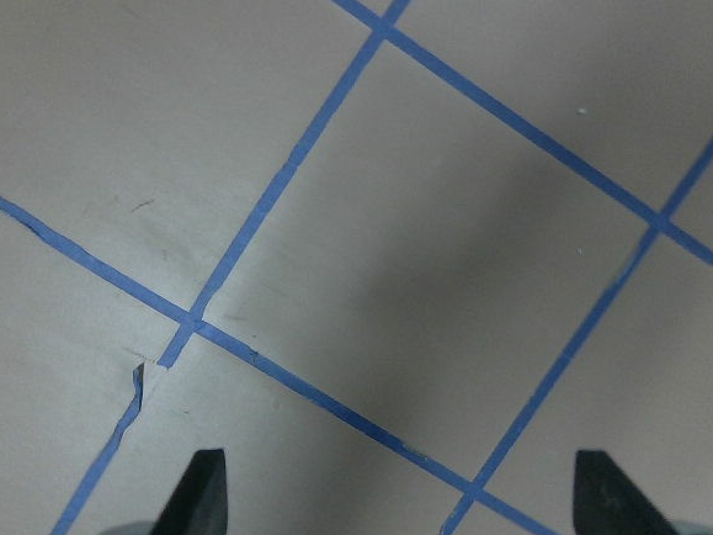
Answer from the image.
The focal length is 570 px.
Compute the depth of pixel x=588, y=318 in camera coordinates.
454mm
How far is pixel x=629, y=137 away from pixel x=283, y=338?
309mm
How far away does pixel x=344, y=276 sit from the point where this was shot?
438mm
How long would a straight line from pixel x=527, y=67 to pixel x=588, y=318 be?
201mm
Estimate depth: pixel x=527, y=67.
427mm
